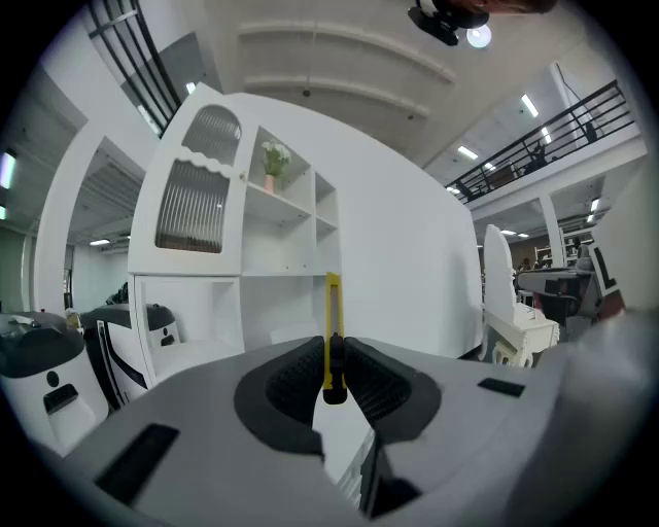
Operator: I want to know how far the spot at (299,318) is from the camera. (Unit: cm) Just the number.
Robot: 110.2
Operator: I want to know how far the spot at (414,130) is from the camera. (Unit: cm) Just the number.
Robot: 355.3
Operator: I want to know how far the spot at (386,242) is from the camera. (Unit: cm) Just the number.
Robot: 135.7
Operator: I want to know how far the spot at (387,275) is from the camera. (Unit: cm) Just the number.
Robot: 132.7
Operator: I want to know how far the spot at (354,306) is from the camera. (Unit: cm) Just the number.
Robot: 123.7
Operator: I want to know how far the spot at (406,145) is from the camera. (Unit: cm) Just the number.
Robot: 406.7
